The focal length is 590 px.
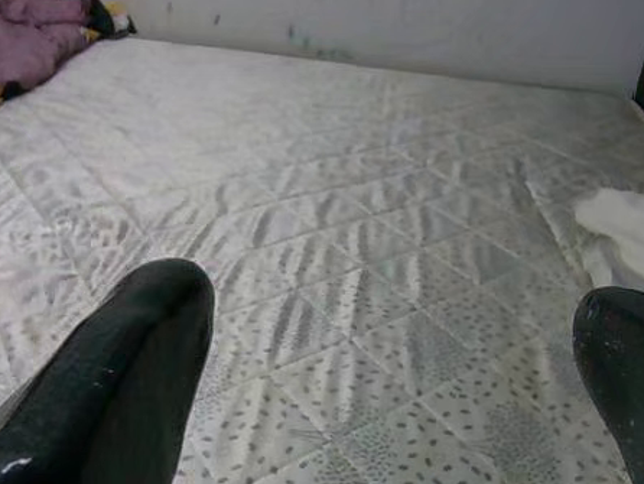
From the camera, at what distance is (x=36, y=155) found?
0.903m

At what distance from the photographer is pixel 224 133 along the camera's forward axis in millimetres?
1007

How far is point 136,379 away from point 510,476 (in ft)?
1.513

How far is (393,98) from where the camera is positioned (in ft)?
3.973

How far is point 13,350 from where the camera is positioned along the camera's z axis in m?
0.554

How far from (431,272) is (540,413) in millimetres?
225

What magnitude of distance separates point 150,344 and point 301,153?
890 mm

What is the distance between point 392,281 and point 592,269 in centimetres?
23.3

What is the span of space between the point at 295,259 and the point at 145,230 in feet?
0.630

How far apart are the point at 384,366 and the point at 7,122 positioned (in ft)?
2.595

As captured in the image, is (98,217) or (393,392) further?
(98,217)

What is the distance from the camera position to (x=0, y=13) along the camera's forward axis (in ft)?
4.506

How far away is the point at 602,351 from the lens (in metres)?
0.090

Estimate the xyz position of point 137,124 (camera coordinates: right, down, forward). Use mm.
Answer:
(-309, -197, 1017)

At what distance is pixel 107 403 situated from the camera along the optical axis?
64 millimetres

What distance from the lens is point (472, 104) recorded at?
4.005ft

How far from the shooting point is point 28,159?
887mm

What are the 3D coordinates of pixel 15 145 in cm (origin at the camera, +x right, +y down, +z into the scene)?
(-46.6, -14.7, 92.7)

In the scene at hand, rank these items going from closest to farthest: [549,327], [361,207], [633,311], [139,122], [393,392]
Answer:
[633,311] → [393,392] → [549,327] → [361,207] → [139,122]

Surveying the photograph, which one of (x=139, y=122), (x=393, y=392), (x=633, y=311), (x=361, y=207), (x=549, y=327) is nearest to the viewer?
(x=633, y=311)

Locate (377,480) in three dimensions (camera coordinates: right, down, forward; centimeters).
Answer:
(4.4, 18.6, 44.9)

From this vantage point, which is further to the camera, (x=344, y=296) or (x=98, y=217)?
(x=98, y=217)

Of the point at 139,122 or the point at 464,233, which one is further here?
the point at 139,122
